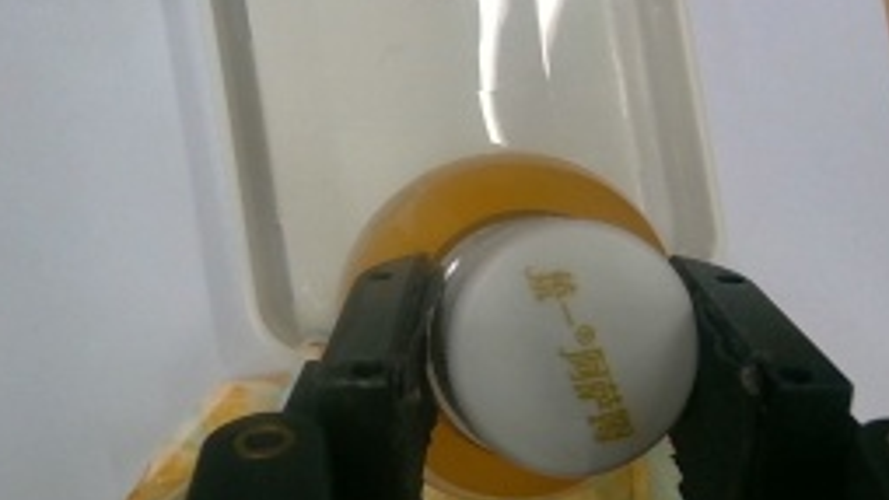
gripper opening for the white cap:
3.2 centimeters
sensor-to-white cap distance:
9.0 centimeters
